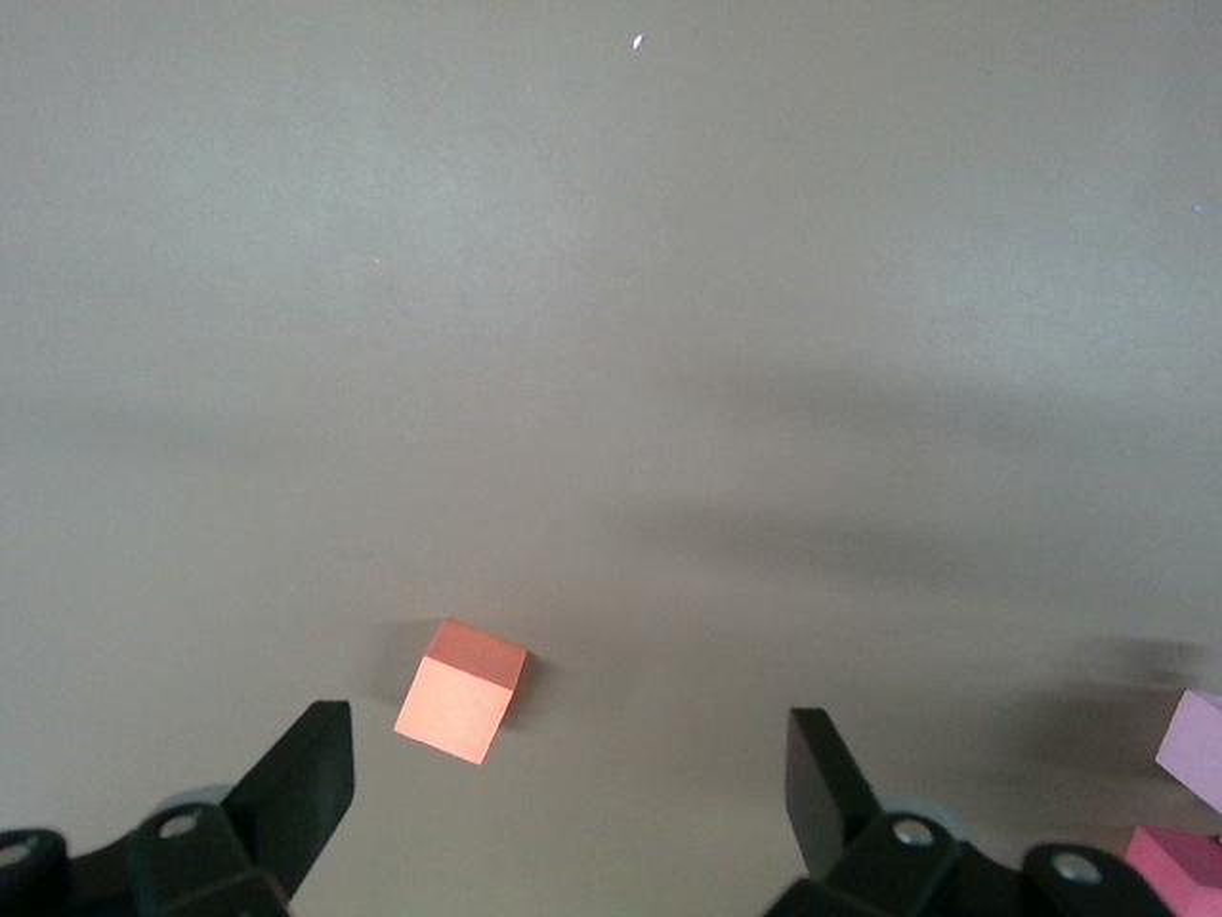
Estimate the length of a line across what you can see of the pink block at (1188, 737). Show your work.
Physical span ≈ 6.4 cm
Endpoints: (1188, 692), (1188, 788)
Span in pixels = 788 − 692 = 96 px
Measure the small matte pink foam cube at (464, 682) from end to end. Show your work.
Physical span ≈ 7.9 cm
Endpoints: (438, 747), (484, 633)
Span in pixels = √((484 − 438)² + (747 − 633)²) = 123 px
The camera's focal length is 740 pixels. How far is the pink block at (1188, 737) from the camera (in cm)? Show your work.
Depth = focal length × physical span / span in pixels = 740 × 6.4 / 96 = 49.3 cm
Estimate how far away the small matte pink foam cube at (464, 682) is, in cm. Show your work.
Depth = focal length × physical span / span in pixels = 740 × 7.9 / 123 = 47.5 cm
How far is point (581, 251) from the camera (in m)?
0.467
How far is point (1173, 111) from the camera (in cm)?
44.1
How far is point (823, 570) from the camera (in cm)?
51.1
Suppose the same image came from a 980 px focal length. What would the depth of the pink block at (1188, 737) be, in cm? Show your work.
Depth = focal length × physical span / span in pixels = 980 × 6.4 / 96 = 65.3 cm
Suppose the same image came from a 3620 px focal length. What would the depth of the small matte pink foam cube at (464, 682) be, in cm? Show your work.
Depth = focal length × physical span / span in pixels = 3620 × 7.9 / 123 = 232.5 cm
